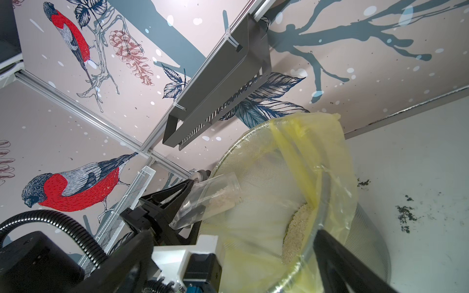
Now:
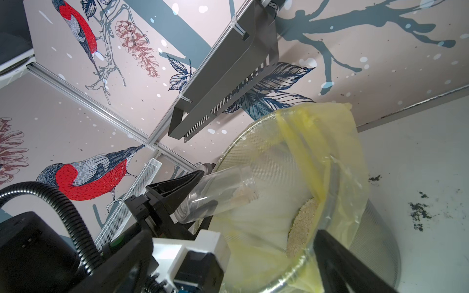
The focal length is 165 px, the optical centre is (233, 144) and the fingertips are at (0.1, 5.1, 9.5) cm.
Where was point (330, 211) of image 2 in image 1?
[323, 218]
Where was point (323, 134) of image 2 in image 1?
[314, 144]
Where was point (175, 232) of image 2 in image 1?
[173, 238]
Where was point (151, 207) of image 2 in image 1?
[152, 219]
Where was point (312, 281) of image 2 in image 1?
[308, 286]
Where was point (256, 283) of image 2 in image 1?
[254, 291]
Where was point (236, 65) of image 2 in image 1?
[231, 75]
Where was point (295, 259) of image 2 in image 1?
[291, 266]
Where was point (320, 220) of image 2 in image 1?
[314, 227]
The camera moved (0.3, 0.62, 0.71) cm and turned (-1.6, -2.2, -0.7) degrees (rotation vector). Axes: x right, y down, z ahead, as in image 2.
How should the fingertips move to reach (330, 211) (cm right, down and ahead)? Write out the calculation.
Match in image 1: (323, 218)
Lens distortion: small
Corrected for the turn = (323, 218) rotated by (1.6, 2.2, 0.7) degrees = (329, 215)
Parallax in y = 215 - 211 = 4 px, too small to triangulate
Depth ≈ 14.0 cm
Right of the camera ≈ 8.3 cm
Down from the camera ≈ 5.3 cm
Offset = (right, down, depth) - fingertips = (8.3, 5.3, 14.0) - (0.1, 5.1, 9.5) = (8.2, 0.2, 4.5) cm
Is that point where the fingertips would close? no
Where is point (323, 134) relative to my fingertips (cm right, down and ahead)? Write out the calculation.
Match in image 1: (314, 144)
Lens distortion: small
Corrected for the turn = (314, 144) rotated by (1.6, 2.2, 0.7) degrees = (322, 140)
Parallax in y = 140 - 134 = 6 px, too small to triangulate
Depth ≈ 18.6 cm
Right of the camera ≈ 10.3 cm
Down from the camera ≈ -1.1 cm
Offset = (right, down, depth) - fingertips = (10.3, -1.1, 18.6) - (0.1, 5.1, 9.5) = (10.2, -6.2, 9.1) cm
Is that point where the fingertips would close? no
